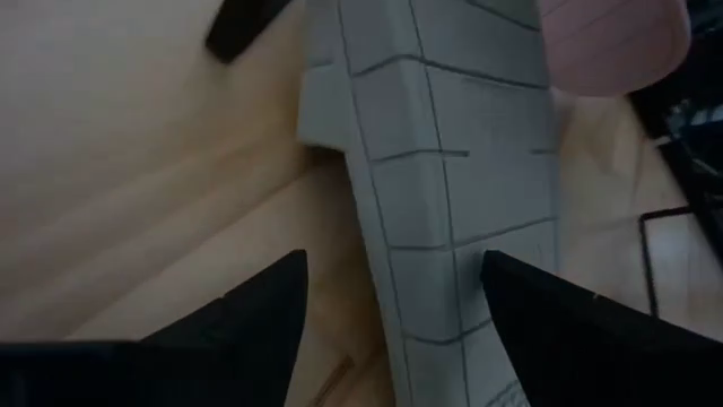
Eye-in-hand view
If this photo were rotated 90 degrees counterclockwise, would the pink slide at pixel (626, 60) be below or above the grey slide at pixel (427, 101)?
Above
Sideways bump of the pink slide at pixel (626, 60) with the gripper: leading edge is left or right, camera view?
Right
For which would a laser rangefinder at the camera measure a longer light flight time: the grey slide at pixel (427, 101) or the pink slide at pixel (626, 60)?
The pink slide
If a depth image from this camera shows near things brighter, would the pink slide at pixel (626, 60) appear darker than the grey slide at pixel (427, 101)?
Yes
